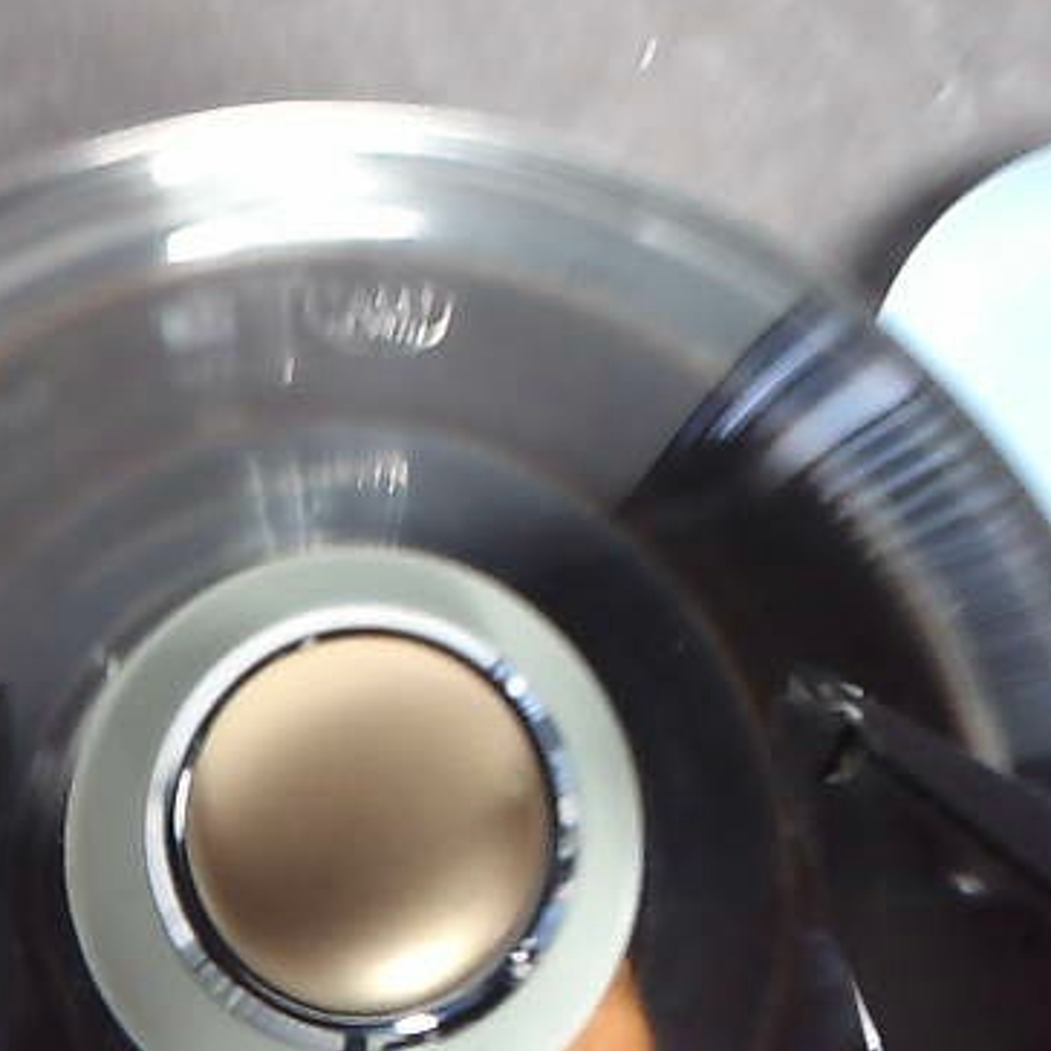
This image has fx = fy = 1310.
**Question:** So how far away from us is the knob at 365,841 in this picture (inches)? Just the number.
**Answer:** 5.5

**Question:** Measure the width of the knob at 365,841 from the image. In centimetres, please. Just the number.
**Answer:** 3.9

